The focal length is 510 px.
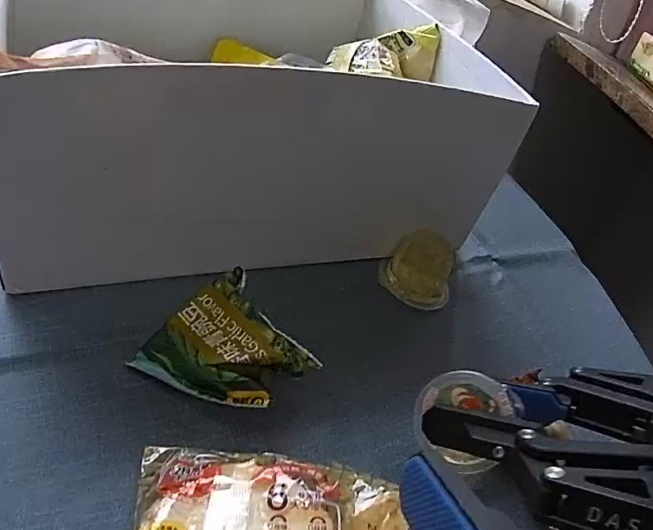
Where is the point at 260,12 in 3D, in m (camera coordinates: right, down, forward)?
(-0.042, -0.200, 0.362)

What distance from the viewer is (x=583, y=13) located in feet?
2.15

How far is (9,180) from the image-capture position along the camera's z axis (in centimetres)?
16.8

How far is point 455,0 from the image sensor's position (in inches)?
16.35

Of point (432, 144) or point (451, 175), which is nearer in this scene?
point (432, 144)

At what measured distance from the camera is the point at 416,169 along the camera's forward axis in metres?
0.26

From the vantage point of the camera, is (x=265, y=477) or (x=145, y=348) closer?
(x=265, y=477)

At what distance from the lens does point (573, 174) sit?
0.94 m

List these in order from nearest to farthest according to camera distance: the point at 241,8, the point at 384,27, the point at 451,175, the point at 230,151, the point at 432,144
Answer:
the point at 230,151 < the point at 432,144 < the point at 451,175 < the point at 241,8 < the point at 384,27

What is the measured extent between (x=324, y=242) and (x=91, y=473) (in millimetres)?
169

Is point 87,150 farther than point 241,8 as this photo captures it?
No

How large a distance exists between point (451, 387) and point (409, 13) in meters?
0.28

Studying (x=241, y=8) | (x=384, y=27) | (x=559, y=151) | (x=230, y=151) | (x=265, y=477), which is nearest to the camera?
(x=265, y=477)

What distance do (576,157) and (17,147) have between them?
97.3 centimetres

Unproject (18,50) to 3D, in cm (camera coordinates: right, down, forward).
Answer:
(-21.1, -16.5, 29.3)

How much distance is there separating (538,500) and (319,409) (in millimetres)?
112

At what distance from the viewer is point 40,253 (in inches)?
7.99

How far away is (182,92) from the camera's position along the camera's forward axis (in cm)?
17.6

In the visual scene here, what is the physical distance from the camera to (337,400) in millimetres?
235

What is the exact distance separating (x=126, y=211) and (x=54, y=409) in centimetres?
9.3

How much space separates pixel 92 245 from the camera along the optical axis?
0.21m

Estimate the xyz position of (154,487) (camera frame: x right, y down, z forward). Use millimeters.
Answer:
(-62, 84, 168)

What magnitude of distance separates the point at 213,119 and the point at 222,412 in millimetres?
124
